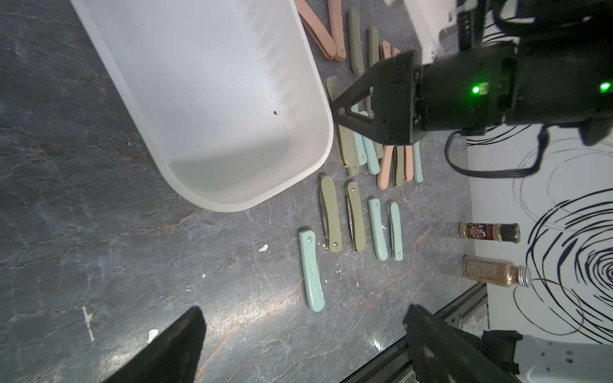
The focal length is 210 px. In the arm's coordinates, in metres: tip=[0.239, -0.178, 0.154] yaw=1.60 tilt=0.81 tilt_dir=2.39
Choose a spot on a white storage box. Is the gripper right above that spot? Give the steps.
White storage box: at (211, 68)
Where the gripper would land: (216, 257)
Gap right in the picture ≈ -0.009 m
Gap up in the picture ≈ 0.179 m
Picture right, in the arm's axes = (cos(yaw), sin(yaw)) = (cos(1.60), sin(1.60)) = (-0.029, 1.000)
Picture up, in the arm's axes = (-sin(yaw), cos(yaw)) = (-1.000, -0.029)
Move = gap right × picture right + gap up × picture up = -0.009 × (-0.029, 1.000) + 0.179 × (-1.000, -0.029) = (-0.179, -0.014) m
Goal = tip + move = (0.239, -0.178) + (-0.179, -0.014) = (0.060, -0.192) m
Distance to move = √((-0.179)² + (-0.014)²) = 0.180 m
Lined up (within 0.02 m)? 0.180 ≥ 0.02, so no
